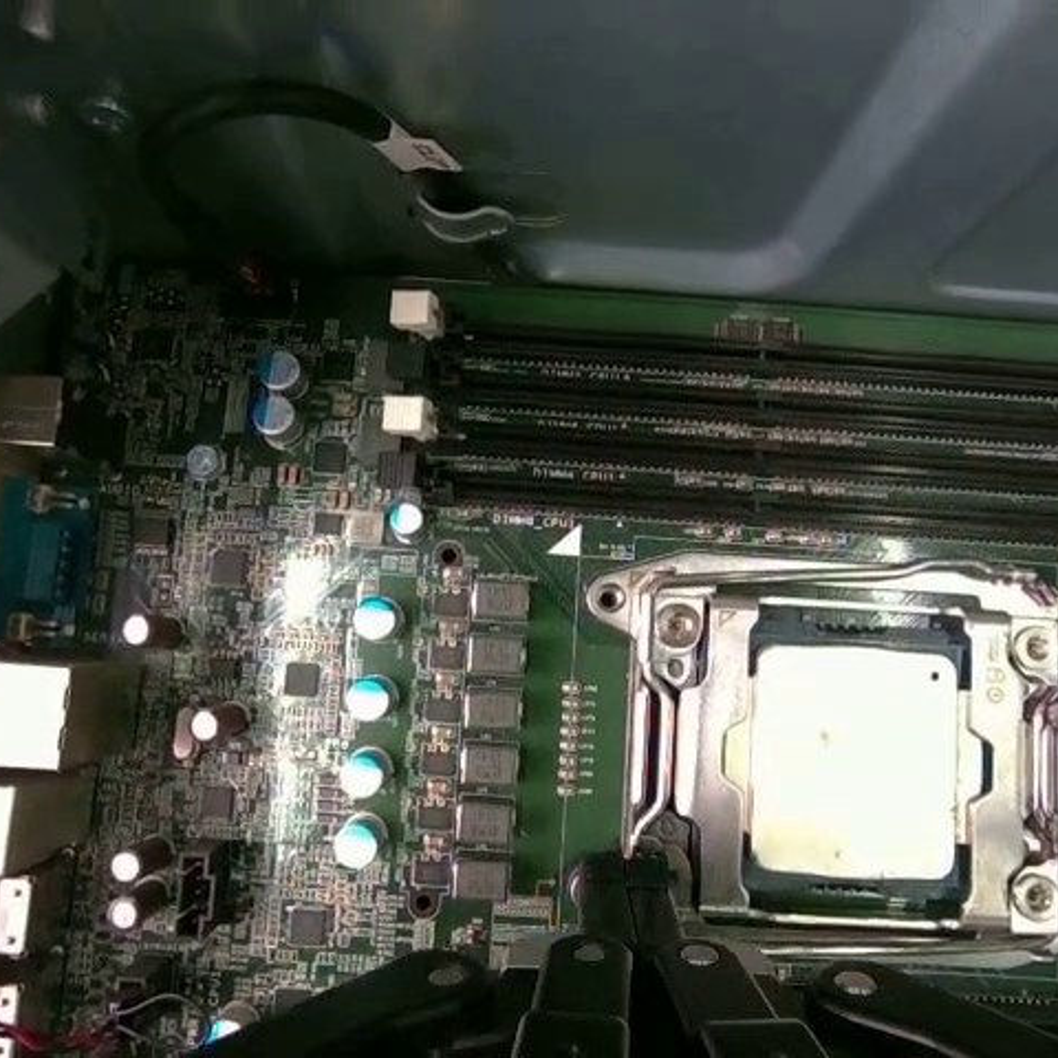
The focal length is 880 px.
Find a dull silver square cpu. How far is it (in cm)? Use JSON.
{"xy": [856, 765], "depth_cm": 16.1}
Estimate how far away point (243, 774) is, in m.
0.17
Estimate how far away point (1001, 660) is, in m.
0.17
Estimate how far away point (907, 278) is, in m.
0.17
